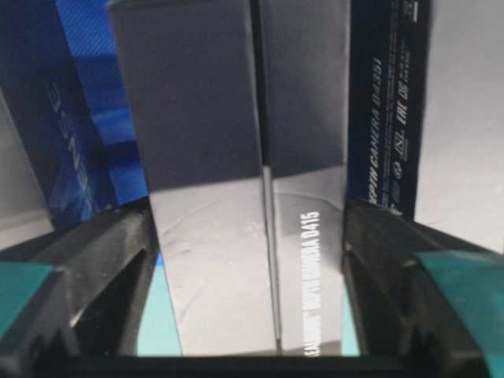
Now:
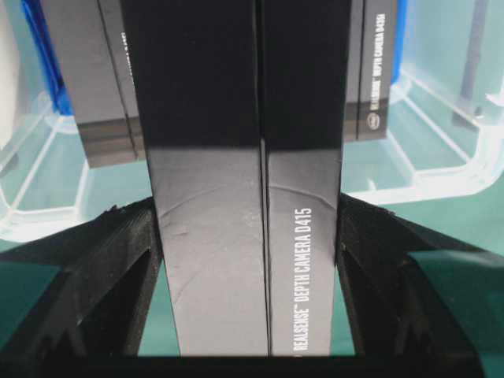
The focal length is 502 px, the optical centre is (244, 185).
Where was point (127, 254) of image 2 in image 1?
on the gripper
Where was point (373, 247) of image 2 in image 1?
on the gripper
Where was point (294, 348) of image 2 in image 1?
out of view
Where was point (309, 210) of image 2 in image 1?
moved
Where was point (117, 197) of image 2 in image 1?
out of view
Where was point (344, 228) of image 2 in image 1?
on the gripper
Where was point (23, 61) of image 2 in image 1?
out of view
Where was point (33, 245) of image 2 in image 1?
on the gripper
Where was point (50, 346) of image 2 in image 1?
on the gripper
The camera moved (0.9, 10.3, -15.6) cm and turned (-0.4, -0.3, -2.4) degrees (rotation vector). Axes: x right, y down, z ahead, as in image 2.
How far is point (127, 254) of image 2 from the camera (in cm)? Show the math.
In image 1: it moves with the camera, so can't triangulate
Depth by eye: about 12.7 cm
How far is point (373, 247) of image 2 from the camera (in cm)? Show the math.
In image 1: it moves with the camera, so can't triangulate
Depth by eye: about 11.8 cm
